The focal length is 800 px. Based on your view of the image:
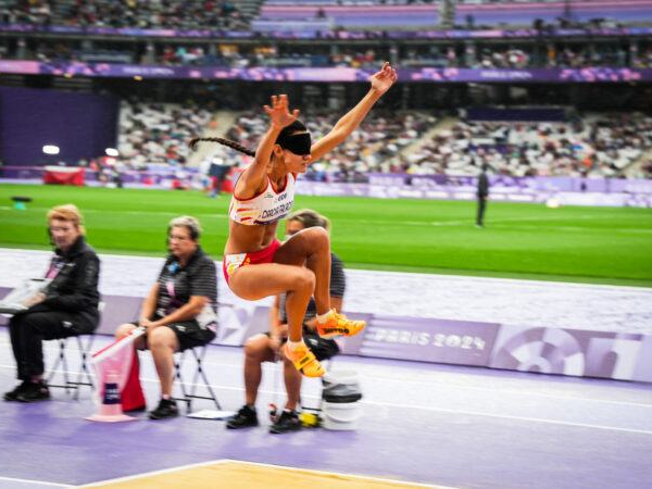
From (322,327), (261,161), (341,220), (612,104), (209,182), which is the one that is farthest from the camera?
(612,104)

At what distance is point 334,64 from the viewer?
4294 cm

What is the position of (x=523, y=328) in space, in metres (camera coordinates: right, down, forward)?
(2.04, 0.87, 8.28)

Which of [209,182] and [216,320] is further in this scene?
[209,182]

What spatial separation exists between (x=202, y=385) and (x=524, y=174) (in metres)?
30.9

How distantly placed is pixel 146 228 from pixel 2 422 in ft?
45.5

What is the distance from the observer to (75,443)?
5.35 metres

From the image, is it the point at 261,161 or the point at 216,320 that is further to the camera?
the point at 216,320

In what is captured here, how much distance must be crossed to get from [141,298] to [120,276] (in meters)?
2.65

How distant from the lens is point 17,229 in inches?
722

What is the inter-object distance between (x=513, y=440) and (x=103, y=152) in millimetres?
41635

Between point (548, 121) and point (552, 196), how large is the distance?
10930 millimetres

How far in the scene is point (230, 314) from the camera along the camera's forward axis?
933 centimetres

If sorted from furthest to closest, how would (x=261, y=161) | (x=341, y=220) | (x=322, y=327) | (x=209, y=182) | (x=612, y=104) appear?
(x=612, y=104), (x=209, y=182), (x=341, y=220), (x=322, y=327), (x=261, y=161)

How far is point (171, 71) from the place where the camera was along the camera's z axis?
44.1 metres

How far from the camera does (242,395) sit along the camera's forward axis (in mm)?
7039

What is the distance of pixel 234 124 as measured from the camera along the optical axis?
1741 inches

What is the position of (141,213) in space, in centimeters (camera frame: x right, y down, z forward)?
(-534, -90, 2326)

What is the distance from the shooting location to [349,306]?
10475 mm

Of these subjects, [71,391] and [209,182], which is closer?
[71,391]

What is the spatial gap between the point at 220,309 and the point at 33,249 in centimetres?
761

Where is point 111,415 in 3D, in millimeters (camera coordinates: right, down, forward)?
(-1606, 1281, 6013)

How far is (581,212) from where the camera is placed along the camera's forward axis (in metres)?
26.4
